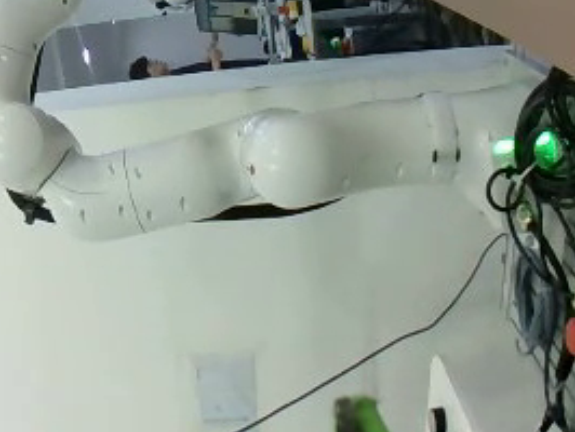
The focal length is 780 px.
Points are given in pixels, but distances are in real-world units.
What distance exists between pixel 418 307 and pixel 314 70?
73.4 cm

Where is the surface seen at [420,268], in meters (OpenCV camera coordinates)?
(0.374, 0.146, 2.153)

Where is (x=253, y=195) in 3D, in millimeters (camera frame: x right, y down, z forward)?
(-40, -25, 954)

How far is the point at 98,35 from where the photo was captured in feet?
15.928

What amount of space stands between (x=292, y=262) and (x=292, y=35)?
103.8cm

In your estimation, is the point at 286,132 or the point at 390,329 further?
the point at 390,329

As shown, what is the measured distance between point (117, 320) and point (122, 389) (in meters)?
0.236

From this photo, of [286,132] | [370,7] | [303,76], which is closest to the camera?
[286,132]

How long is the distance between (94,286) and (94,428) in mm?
490

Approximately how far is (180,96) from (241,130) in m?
1.000

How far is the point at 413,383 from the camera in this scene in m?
2.295

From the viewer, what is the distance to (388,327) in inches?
87.24

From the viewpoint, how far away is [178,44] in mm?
4913

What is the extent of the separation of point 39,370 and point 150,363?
0.318m

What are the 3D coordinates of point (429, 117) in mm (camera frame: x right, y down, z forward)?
(175, -119, 941)

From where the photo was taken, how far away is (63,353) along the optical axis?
6.864 feet

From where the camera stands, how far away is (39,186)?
923 mm

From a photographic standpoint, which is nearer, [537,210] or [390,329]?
[537,210]

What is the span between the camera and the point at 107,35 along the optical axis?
4.860 metres

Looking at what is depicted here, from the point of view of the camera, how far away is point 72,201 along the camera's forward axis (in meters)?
0.921

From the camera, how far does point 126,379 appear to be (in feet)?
7.078

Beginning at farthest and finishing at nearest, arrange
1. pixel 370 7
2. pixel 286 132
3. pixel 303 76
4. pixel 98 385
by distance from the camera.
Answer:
pixel 370 7 > pixel 98 385 > pixel 303 76 > pixel 286 132

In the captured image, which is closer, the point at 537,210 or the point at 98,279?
the point at 537,210
